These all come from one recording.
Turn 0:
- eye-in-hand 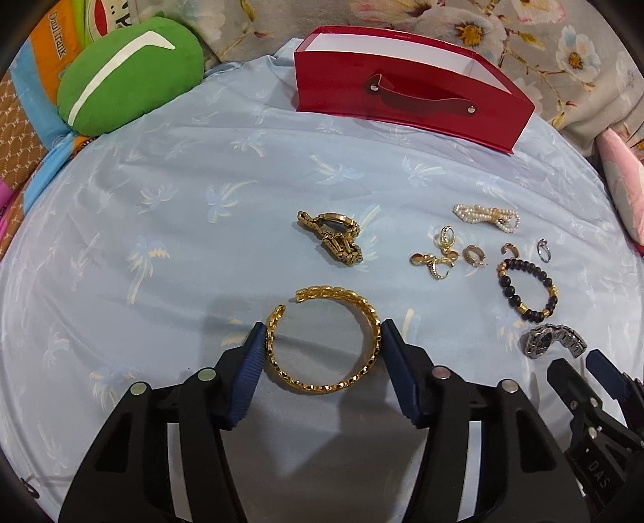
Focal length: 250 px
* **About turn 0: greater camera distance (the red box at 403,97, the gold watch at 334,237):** The red box
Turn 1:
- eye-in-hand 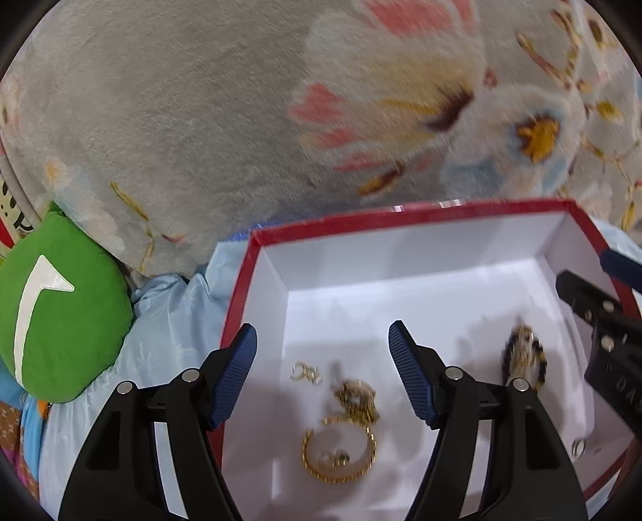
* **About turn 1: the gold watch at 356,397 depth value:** 17.8 cm
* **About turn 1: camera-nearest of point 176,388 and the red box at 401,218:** Point 176,388
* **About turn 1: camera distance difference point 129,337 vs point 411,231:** 7.3 cm
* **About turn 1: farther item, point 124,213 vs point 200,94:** Point 124,213
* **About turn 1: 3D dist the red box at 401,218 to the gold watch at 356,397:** 15.3 cm
